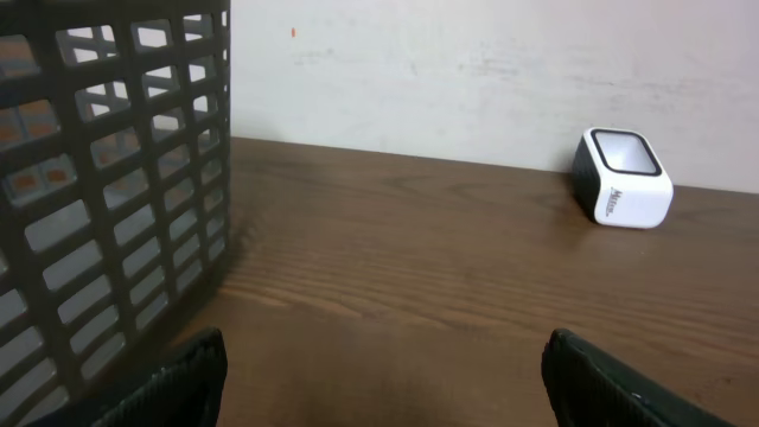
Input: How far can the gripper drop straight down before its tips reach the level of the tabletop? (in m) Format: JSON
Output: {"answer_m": 0.161}
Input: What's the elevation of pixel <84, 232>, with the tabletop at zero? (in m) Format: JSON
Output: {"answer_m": 0.130}
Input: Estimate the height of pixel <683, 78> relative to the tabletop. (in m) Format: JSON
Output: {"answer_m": 0.153}
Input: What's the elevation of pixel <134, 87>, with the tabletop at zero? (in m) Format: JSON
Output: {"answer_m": 0.186}
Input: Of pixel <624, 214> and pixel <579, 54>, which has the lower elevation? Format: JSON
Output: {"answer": "pixel <624, 214>"}
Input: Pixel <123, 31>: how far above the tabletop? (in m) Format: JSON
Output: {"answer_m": 0.210}
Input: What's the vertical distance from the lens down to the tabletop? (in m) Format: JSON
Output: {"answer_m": 0.241}
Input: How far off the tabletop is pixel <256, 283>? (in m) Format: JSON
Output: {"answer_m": 0.000}
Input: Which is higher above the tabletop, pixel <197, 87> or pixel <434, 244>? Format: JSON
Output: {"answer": "pixel <197, 87>"}
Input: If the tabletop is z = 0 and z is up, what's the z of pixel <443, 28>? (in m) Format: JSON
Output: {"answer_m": 0.183}
